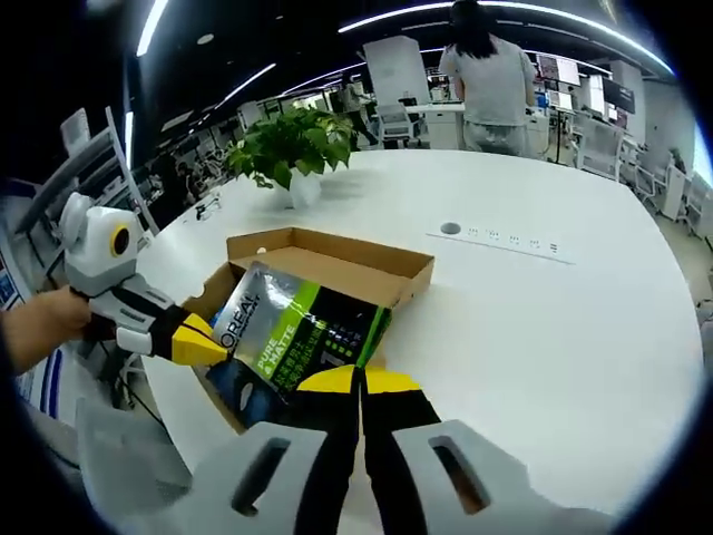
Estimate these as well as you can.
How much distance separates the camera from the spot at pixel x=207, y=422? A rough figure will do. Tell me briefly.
From the lens, the spot at pixel x=207, y=422 is about 22 cm away.
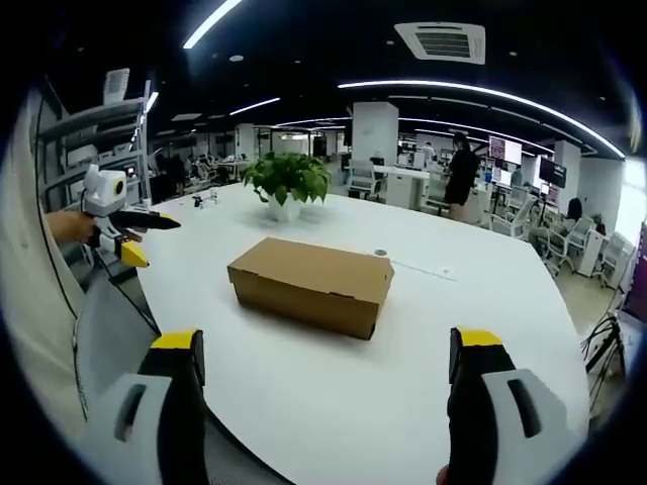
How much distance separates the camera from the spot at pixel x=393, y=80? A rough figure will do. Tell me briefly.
From the lens, the spot at pixel x=393, y=80 is about 307 cm away.
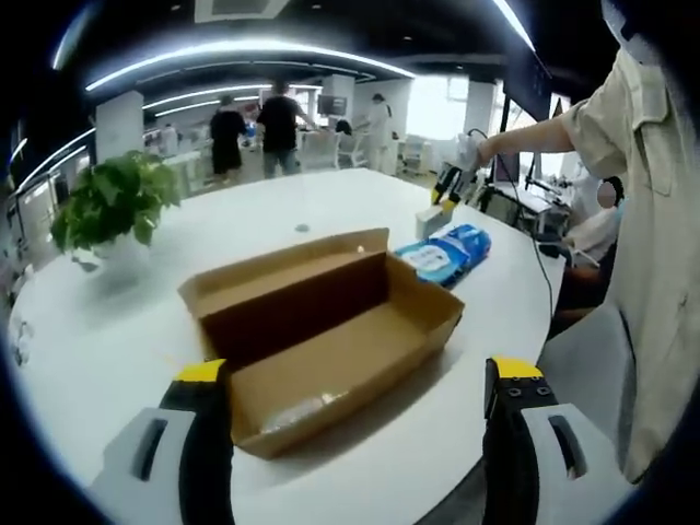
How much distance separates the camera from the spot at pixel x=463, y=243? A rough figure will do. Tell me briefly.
From the lens, the spot at pixel x=463, y=243 is about 50 cm away.
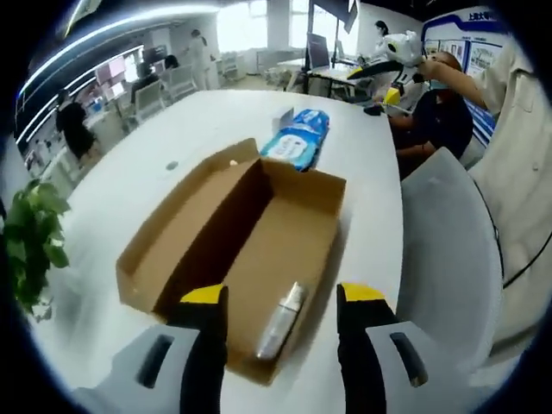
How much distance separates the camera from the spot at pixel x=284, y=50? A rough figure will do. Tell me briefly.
From the lens, the spot at pixel x=284, y=50 is about 332 cm away.
